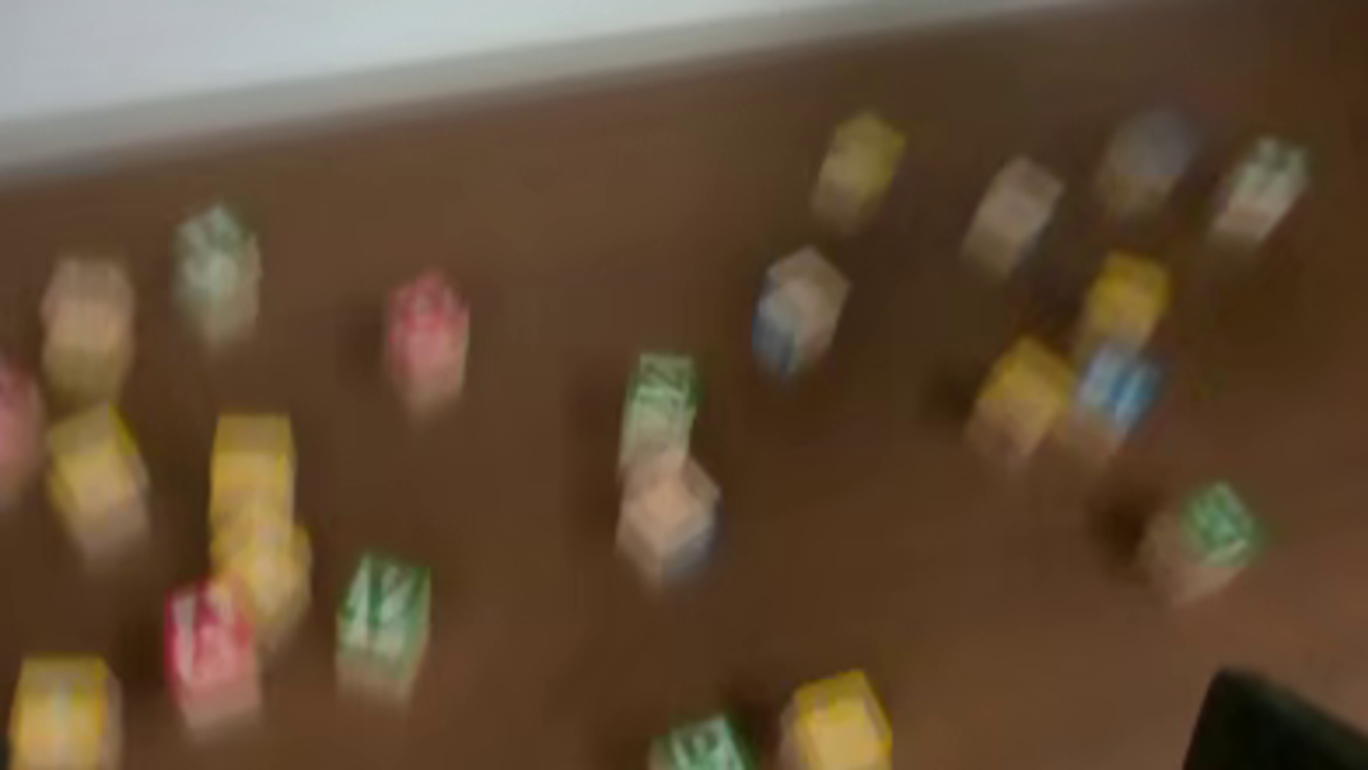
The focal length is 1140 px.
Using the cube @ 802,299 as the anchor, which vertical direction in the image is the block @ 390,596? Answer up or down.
Down.

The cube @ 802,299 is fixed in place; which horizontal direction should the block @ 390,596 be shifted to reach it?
Right.

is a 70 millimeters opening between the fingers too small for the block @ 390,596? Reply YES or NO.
NO.

